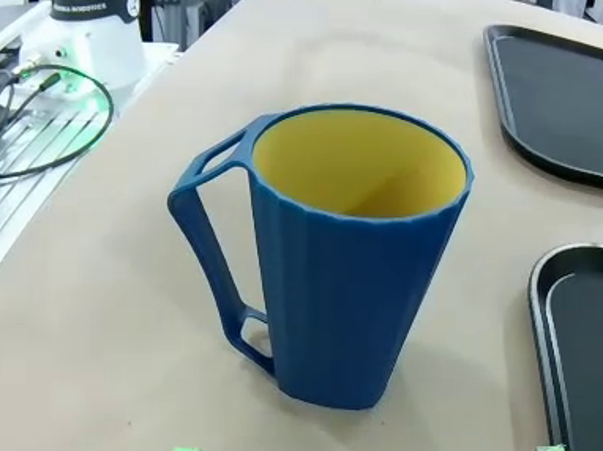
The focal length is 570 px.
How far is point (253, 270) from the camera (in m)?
0.312
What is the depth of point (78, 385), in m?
0.241
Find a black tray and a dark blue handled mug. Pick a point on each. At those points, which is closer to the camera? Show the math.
Black tray: pixel (599, 119), depth ≈ 52.0 cm
Dark blue handled mug: pixel (360, 188), depth ≈ 24.1 cm
Compare the depths: 24.1 < 52.0
Closer to the camera: dark blue handled mug
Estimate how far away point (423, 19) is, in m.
0.662
